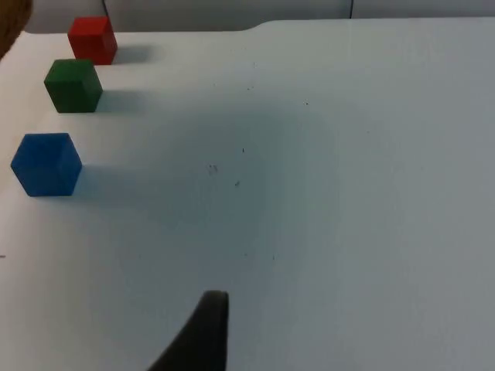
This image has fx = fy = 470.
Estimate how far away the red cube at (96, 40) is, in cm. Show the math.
True size ~ 6.6 cm
Opposite edges: (70, 42), (115, 39)
Size in pixels = sqrt((115 - 70)**2 + (42 - 39)**2) = 45 px
Distance from the camera = focal length * true size / size in pixels = 470 * 6.6 / 45 = 68.9 cm
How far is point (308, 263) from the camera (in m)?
0.457
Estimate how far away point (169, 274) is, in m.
0.457
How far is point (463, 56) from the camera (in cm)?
67.1
